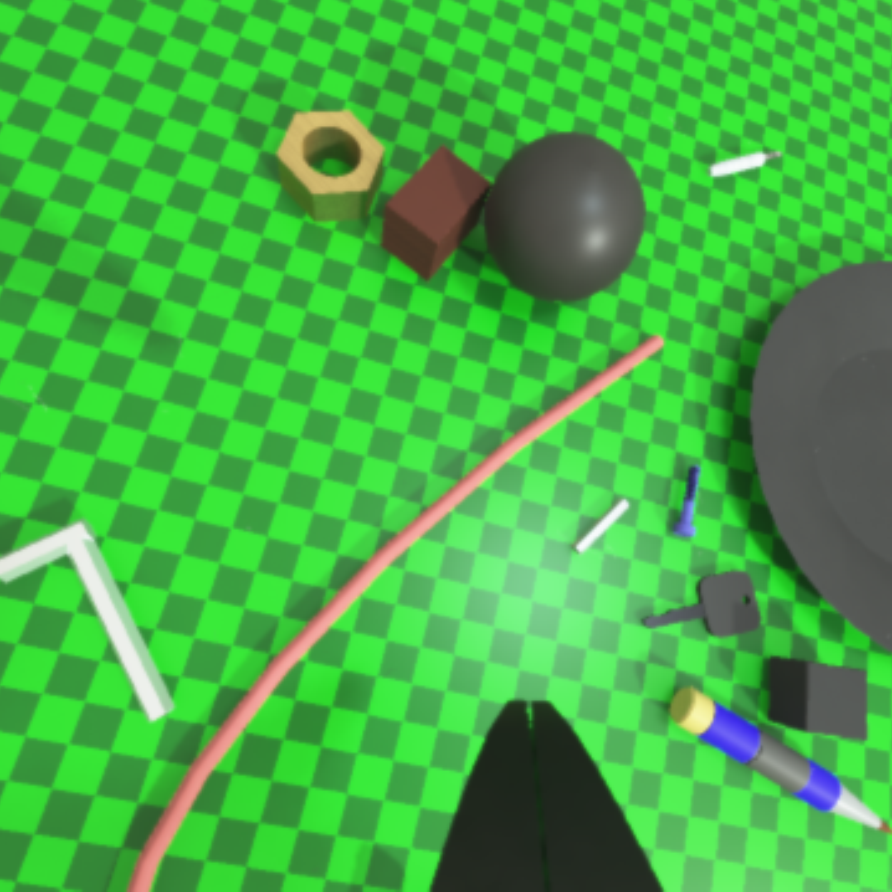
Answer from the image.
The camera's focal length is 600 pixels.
<question>Relative to the TCP, is the hex key at (103,605) off to the right?</question>
<answer>nope</answer>
<question>What about the bolt at (687,508), within 30 centimeters of the jaw tips?</question>
<answer>yep</answer>
<question>Distance-wise, which is closer to the fingertips: the marker at (769,756) or the driver bit at (600,525)?</question>
<answer>closer: the driver bit</answer>
<question>Give the lateral move that would center the gripper on the key at (716,607). Answer in centimeters.</question>
<answer>Close to 8.8 centimeters to the right.</answer>
<question>Tell me the up/down offset of the ball at (565,217) relative to the end effector's line of sight in the wrist image. Answer in centimeters.</question>
<answer>A correction of 12.5 centimeters up.</answer>
<question>gripper pushed 6.3 centimeters where it points... still short of the ball at (565,217)?</question>
<answer>yep</answer>
